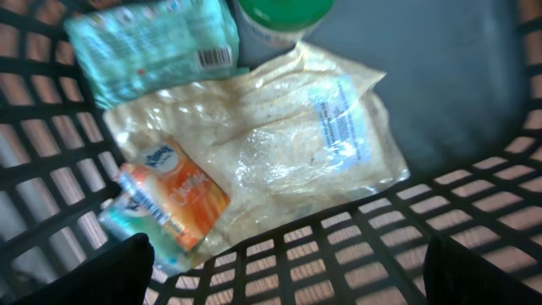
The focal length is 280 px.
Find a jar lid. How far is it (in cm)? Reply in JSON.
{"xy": [283, 15], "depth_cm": 16.2}
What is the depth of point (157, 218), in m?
0.204
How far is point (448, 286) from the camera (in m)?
0.077
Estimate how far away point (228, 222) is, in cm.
25.1
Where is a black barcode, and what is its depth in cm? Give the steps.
Pixel: (215, 58)
Endpoints: (199, 60), (231, 56)
Apparent span = sqrt((231 - 199)^2 + (60 - 56)^2) = 32 px
True span: about 2.5 cm
Distance = focal length * true span / apparent span = 280 * 2.5 / 32 = 21.9 cm
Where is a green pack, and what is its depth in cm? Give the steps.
Pixel: (151, 47)
Endpoints: (80, 65), (234, 25)
Apparent span = sqrt((234 - 80)^2 + (65 - 25)^2) = 159 px
True span: about 12.0 cm
Distance = focal length * true span / apparent span = 280 * 12.0 / 159 = 21.1 cm
